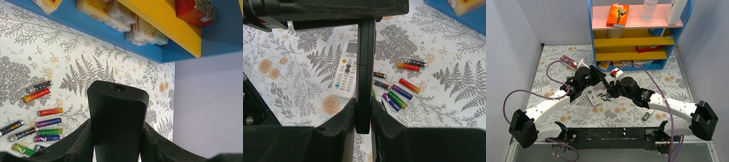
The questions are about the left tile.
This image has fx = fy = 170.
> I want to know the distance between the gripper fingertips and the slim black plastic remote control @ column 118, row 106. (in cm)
5 cm
